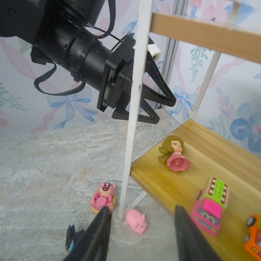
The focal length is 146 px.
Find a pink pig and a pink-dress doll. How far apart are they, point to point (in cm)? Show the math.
Pink pig: pixel (136, 221), depth ≈ 28.9 cm
Pink-dress doll: pixel (174, 155), depth ≈ 20.1 cm
Offset in the image plane ≈ 14.7 cm
Depth offset = 28.9 - 20.1 = 8.8 cm
Distance = √(offset in the image plane² + depth offset²) = √(14.7² + 8.8²) = 17.1 cm
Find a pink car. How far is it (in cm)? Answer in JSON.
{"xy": [210, 207], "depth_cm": 15.6}
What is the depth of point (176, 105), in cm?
64.5
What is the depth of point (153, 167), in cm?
22.2
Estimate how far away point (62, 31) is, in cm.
18.9
